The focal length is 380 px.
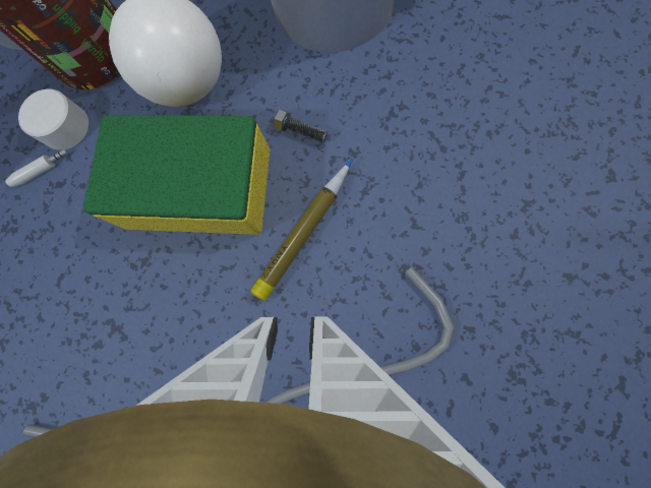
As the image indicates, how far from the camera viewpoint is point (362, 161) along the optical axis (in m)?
0.252

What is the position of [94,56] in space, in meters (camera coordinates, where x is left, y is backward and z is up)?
(0.157, -0.257, 0.127)

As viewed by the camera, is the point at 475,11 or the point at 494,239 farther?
the point at 475,11

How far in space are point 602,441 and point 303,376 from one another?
166mm

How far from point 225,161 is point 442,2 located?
19.8 centimetres

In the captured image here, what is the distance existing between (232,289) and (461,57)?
221mm

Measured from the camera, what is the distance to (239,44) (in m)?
0.282

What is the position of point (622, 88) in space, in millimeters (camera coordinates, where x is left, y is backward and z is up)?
(-193, -246, 101)

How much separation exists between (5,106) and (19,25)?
0.320 ft

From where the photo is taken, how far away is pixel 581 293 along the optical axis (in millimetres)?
221

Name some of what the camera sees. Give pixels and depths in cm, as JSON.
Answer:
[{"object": "ball", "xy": [165, 50], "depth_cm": 21.7}, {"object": "bolt", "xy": [298, 126], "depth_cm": 25.2}, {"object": "sponge", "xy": [179, 174], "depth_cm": 21.7}, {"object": "plug", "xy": [34, 169], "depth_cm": 26.5}, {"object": "cylinder", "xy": [53, 119], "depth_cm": 25.5}, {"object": "marker", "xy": [299, 236], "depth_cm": 23.3}]

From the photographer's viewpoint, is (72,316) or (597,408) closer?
(597,408)

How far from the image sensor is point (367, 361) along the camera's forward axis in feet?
0.302

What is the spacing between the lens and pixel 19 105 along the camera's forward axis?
0.946 ft

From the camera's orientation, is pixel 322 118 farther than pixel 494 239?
Yes

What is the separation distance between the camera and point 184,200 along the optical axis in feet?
0.700

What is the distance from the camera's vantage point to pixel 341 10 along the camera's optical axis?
23.7 centimetres

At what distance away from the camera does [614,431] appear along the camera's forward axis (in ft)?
0.671
